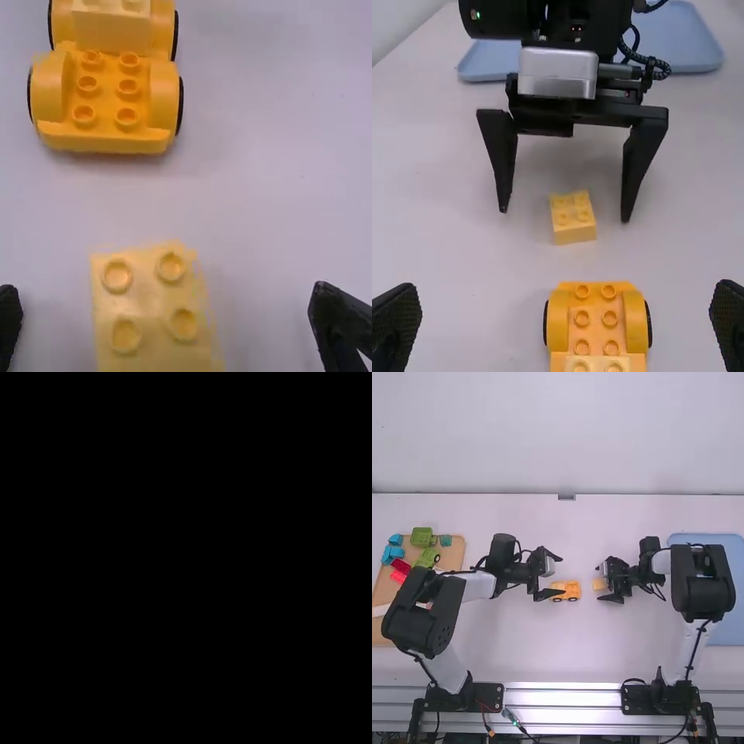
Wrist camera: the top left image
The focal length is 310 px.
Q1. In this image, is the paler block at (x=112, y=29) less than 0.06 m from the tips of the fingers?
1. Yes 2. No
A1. 2

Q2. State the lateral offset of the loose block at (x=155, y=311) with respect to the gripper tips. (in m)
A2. 0.003 m to the left

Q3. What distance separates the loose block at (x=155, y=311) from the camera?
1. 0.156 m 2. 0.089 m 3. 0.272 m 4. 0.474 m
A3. 2

